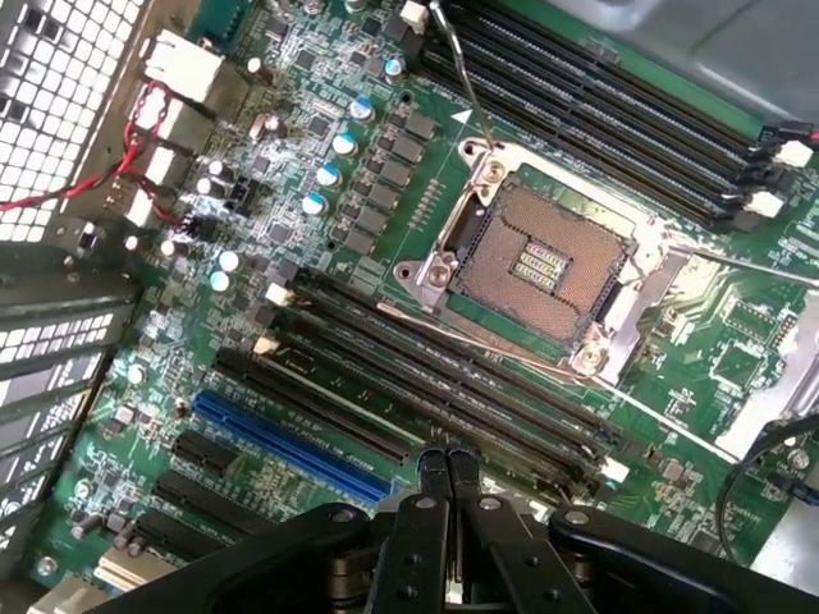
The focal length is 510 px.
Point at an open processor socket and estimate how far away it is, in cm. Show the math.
Position in the image: (538, 262)
Endpoints: (451, 216), (640, 315)
Span in the image = sqrt((640 - 451)^2 + (315 - 216)^2) = 213 px
Real span: about 8.4 cm
Distance from the camera = focal length * real span / span in the image = 510 * 8.4 / 213 = 20.1 cm
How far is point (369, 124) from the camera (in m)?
0.203
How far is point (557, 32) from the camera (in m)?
0.194
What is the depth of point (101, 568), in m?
0.210
